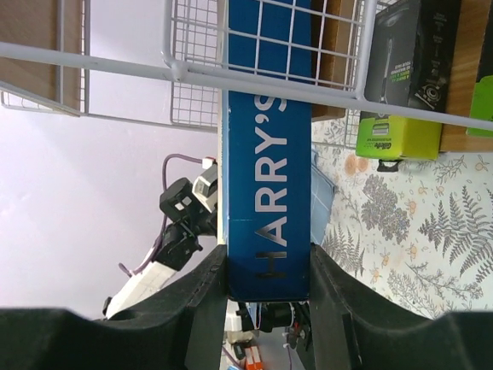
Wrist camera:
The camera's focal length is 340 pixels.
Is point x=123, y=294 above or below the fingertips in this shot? below
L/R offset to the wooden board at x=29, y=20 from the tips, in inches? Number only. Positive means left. +6.5
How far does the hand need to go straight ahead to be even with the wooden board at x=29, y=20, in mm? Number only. 159
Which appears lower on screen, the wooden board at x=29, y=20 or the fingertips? the fingertips
